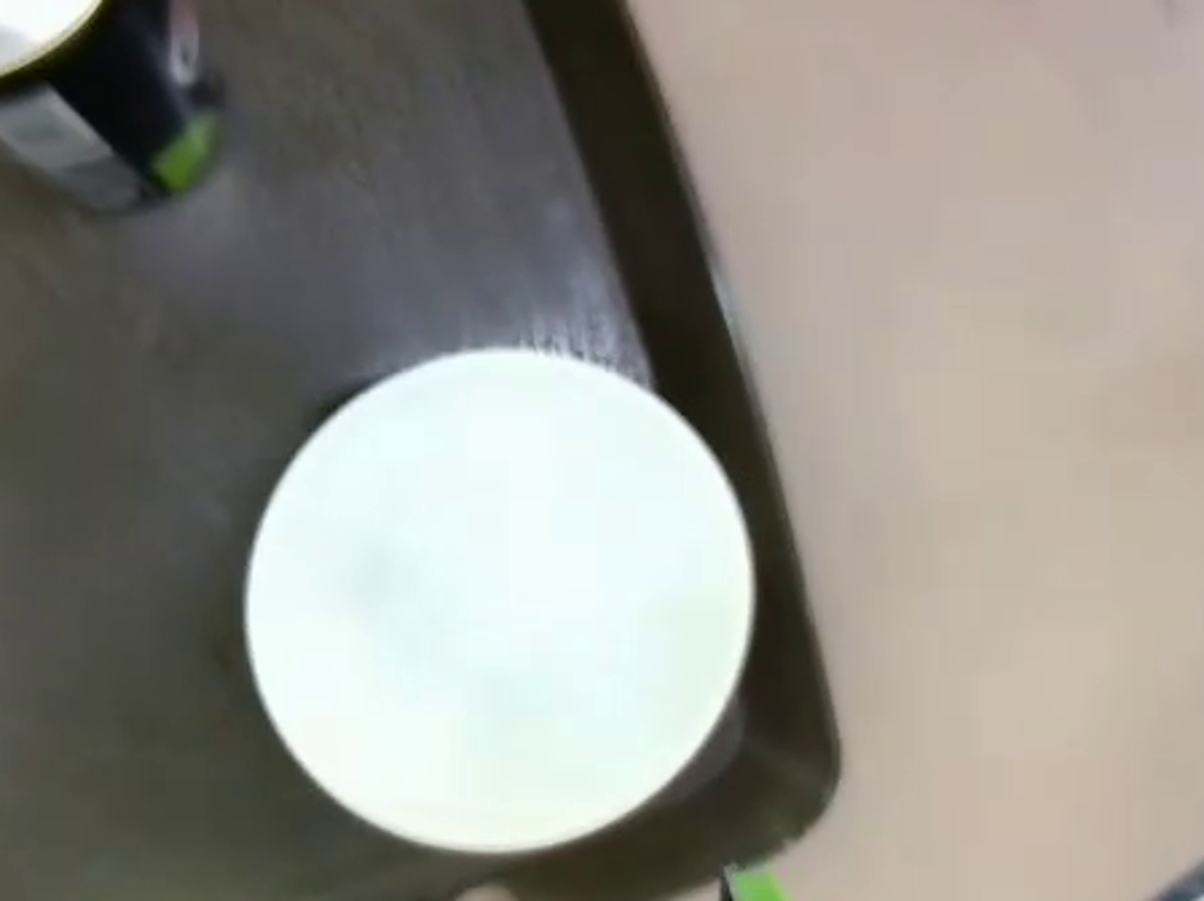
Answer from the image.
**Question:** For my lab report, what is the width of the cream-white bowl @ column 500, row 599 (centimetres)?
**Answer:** Around 11.3 cm, I'd say.

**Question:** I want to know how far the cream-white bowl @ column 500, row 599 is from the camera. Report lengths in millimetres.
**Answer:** 208 mm, roughly.

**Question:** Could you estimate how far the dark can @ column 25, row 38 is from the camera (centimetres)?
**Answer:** The depth is 11.8 cm.

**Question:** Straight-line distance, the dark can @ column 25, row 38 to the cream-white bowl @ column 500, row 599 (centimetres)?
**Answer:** 14.3 cm or so.

